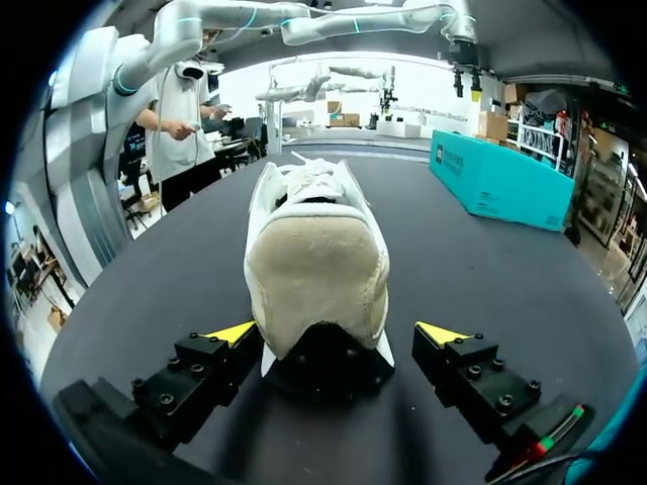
more remote of the spot at pixel (467, 159) and the spot at pixel (237, 315) ... The spot at pixel (467, 159).
the spot at pixel (492, 159) or the spot at pixel (367, 120) farther away ... The spot at pixel (367, 120).
further back: the spot at pixel (456, 100) or the spot at pixel (488, 231) ... The spot at pixel (456, 100).
the spot at pixel (408, 85) depth ... 311.3 centimeters.
the spot at pixel (367, 120) to the spot at pixel (467, 159) dist ... 419.1 centimeters.
